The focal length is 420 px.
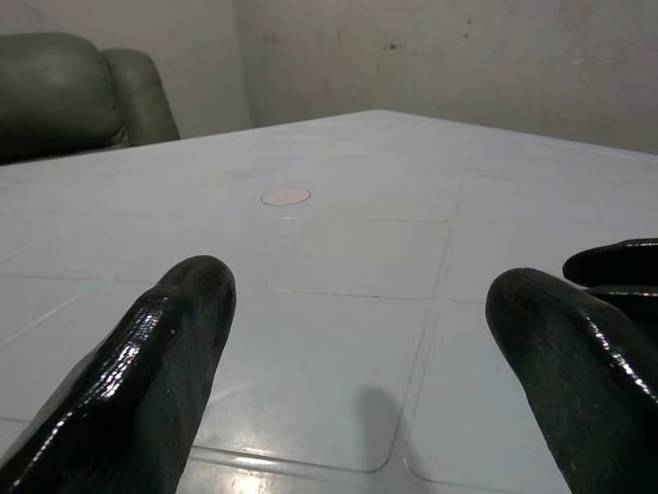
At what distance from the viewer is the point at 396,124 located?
0.757 meters

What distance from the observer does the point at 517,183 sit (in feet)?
1.351

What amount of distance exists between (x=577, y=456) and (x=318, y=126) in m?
0.748

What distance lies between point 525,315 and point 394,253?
213mm

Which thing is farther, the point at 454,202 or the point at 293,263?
the point at 454,202

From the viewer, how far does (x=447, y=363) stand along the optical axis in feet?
0.641

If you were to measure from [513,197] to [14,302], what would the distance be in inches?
15.72

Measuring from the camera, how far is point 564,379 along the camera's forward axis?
0.239 ft

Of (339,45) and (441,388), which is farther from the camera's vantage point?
(339,45)

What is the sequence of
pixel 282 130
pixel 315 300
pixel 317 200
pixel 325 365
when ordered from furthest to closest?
pixel 282 130 > pixel 317 200 > pixel 315 300 > pixel 325 365

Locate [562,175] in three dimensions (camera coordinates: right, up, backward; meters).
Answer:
(0.238, 0.071, -0.426)

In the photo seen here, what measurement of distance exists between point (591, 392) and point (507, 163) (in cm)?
45.8

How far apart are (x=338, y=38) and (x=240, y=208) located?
2.695ft

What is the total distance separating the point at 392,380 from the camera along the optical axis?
18.9cm

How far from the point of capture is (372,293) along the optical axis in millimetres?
254

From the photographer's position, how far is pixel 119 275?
0.294 metres

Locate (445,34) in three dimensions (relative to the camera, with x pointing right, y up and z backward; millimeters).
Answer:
(229, 424, -834)

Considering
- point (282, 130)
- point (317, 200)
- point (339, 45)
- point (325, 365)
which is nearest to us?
point (325, 365)

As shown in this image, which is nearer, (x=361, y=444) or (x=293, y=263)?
(x=361, y=444)

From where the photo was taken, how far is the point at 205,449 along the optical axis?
16.2cm

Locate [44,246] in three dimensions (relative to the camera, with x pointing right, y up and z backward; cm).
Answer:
(-24.4, -0.2, -35.0)

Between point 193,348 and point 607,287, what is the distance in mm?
172

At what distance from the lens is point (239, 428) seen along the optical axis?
170 millimetres
